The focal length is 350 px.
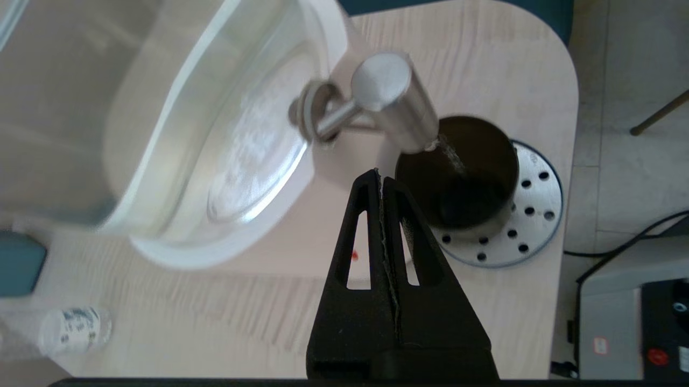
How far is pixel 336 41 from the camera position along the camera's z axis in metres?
0.18

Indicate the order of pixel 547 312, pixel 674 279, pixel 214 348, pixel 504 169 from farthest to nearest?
pixel 674 279 > pixel 214 348 > pixel 547 312 > pixel 504 169

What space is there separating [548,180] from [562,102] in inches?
4.22

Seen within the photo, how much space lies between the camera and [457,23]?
42.5 centimetres

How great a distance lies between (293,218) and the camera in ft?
0.62

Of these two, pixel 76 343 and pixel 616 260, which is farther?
pixel 616 260

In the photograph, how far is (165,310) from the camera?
540 mm

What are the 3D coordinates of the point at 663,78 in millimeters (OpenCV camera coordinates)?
(881, -330, 963)

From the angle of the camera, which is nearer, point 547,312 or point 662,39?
point 547,312

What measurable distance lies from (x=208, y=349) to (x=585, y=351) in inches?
28.17

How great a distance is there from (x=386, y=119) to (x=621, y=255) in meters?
0.81

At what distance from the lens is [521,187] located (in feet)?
1.01

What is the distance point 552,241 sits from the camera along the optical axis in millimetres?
326

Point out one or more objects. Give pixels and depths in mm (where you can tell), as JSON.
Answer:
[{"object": "tap", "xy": [395, 102], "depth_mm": 131}, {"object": "small clear bottle", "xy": [76, 328]}, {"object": "cup", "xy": [463, 177]}]

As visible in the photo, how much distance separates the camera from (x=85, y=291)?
2.144ft

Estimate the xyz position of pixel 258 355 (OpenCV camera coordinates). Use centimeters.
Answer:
(-11.1, 20.2, 44.3)

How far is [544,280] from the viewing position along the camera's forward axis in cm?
32.2

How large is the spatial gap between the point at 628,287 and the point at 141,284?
35.91 inches
